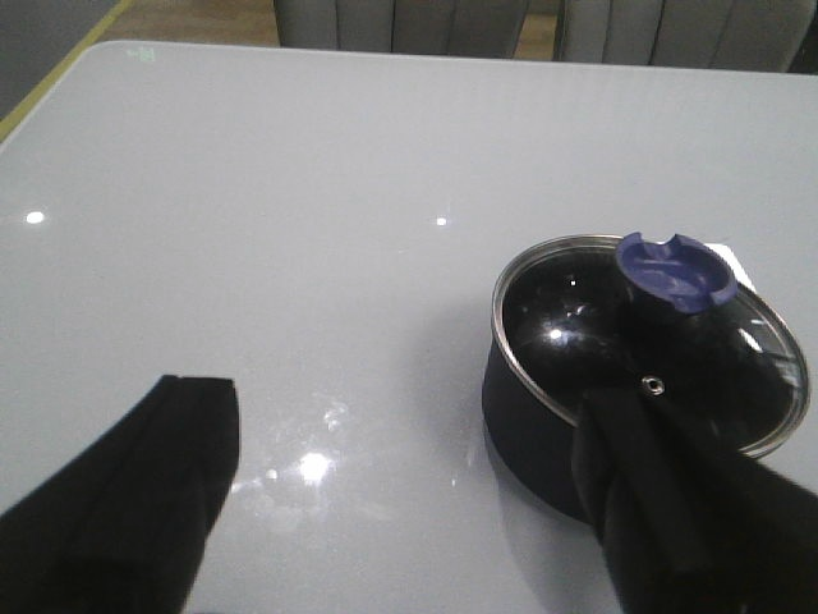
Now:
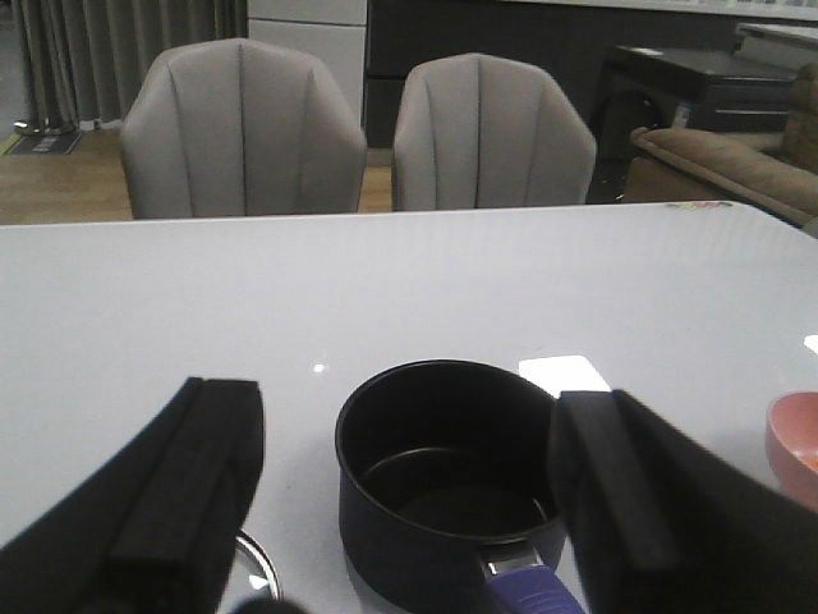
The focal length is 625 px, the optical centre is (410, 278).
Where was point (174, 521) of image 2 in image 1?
on the gripper
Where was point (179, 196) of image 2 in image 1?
[326, 27]
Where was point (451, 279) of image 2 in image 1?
[622, 147]
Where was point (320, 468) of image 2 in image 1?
[460, 337]
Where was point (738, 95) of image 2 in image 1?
out of view
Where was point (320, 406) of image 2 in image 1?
[463, 270]
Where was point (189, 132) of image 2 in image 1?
out of view
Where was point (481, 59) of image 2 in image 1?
out of view
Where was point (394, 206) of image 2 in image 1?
[554, 57]
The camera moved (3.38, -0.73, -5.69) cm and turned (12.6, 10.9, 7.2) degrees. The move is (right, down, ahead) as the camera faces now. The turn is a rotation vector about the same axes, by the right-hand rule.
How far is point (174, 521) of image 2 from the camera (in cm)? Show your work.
Match in image 1: it moves with the camera, so can't triangulate
Depth ~ 7.7 cm
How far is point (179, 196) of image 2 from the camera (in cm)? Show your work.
Match in image 1: (326, 27)
Lens distortion: small
Corrected for the turn = (326, 27) rotated by (-12.6, -10.9, -7.2) degrees = (187, 187)
Shift in y = 187 - 196 = -9 px, too small to triangulate
Depth ~ 128.5 cm
